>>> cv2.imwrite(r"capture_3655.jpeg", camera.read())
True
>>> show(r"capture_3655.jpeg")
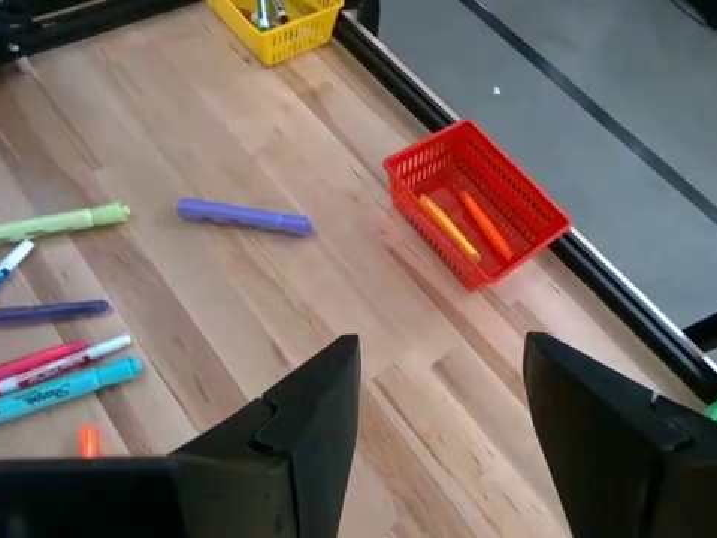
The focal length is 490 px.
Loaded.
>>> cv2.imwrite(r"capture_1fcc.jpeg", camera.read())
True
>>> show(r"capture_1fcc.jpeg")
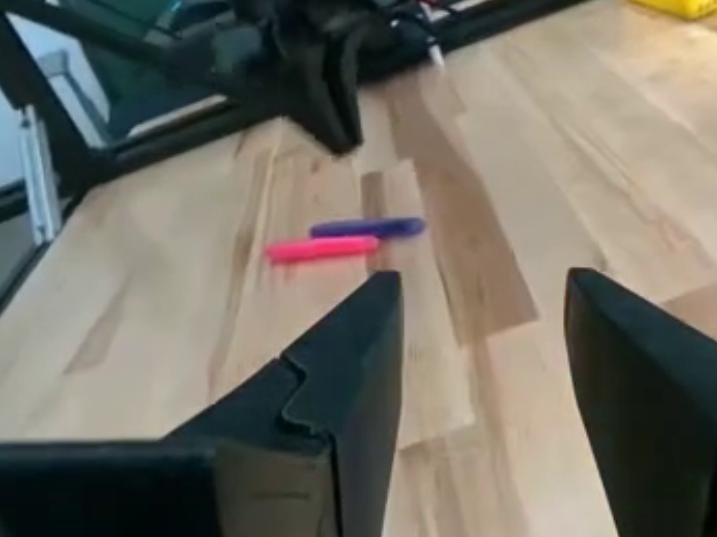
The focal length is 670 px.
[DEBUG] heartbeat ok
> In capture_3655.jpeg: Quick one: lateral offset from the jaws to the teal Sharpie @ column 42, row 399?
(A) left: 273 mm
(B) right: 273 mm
A
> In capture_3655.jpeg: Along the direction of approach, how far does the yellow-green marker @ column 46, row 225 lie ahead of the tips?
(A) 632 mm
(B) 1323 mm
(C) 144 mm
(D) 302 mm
D
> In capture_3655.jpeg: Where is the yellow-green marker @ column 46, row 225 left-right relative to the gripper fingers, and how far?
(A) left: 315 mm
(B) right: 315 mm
A
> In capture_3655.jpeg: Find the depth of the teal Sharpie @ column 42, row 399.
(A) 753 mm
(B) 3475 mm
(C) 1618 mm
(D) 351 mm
D
